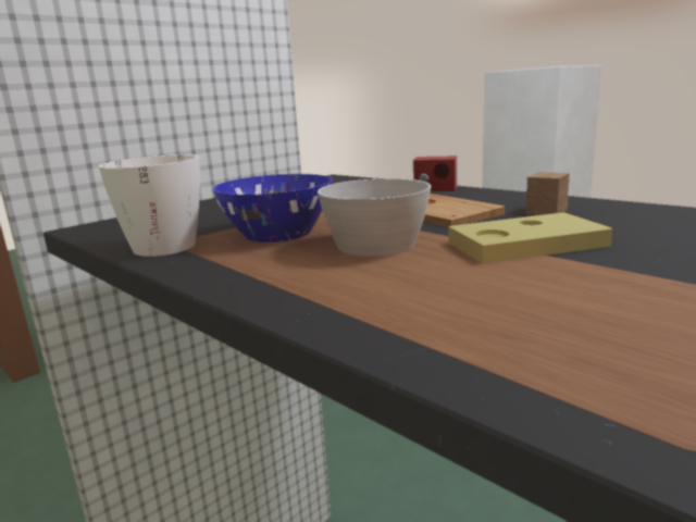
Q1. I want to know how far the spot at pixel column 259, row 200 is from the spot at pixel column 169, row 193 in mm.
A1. 88

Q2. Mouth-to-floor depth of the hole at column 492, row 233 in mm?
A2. 5

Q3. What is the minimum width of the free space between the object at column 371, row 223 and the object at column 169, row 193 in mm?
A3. 129

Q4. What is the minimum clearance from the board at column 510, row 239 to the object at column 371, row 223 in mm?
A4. 26

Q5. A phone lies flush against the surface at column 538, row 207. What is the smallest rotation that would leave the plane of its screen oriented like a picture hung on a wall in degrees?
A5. 0

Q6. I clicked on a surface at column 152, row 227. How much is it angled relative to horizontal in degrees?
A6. 77

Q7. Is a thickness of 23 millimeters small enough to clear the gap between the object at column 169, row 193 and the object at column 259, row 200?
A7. no

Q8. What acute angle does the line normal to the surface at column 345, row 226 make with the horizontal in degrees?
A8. 16

